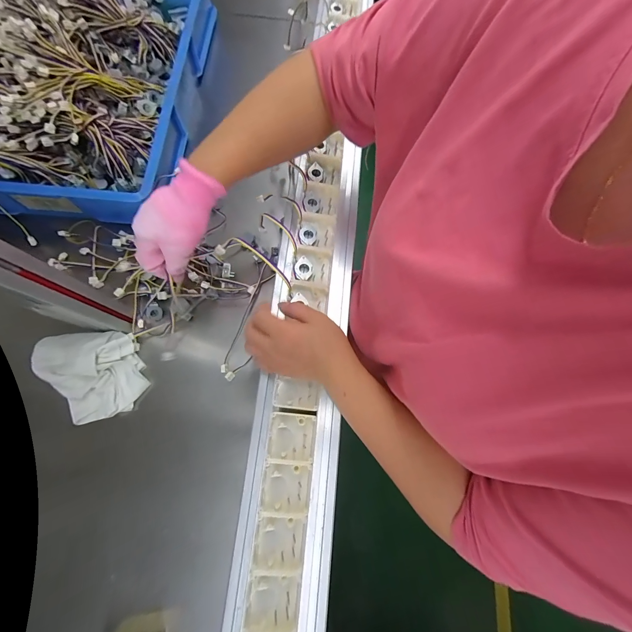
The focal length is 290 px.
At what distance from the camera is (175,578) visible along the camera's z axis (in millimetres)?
464

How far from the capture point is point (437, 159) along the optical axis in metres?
0.210

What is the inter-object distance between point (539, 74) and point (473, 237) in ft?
0.292

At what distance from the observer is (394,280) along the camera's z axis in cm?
25.4

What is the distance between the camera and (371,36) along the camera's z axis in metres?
0.242

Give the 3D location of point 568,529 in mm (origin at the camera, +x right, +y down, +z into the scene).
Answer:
(145, 122, 167)

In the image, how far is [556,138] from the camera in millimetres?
157

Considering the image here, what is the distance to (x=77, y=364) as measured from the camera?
0.438 m

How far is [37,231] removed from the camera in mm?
576

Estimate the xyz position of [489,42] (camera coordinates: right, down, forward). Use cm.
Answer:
(10.3, -16.3, 17.3)

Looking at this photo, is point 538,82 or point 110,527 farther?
point 110,527

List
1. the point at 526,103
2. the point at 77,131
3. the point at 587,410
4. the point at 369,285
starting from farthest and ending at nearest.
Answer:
the point at 77,131
the point at 369,285
the point at 526,103
the point at 587,410

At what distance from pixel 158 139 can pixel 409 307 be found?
21.02 inches

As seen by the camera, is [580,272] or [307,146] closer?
[580,272]

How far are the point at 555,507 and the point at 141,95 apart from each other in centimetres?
78.6

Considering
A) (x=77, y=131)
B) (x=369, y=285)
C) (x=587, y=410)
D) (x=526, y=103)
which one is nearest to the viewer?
(x=587, y=410)

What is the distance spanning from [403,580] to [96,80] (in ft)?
6.802

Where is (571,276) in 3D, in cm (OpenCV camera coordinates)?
(13.6, -2.1, 15.5)

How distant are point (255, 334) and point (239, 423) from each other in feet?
1.722

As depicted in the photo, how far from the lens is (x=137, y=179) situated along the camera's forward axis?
0.523 metres

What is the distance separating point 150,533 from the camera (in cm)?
52.8

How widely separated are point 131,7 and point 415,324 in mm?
757

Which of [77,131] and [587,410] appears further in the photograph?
[77,131]
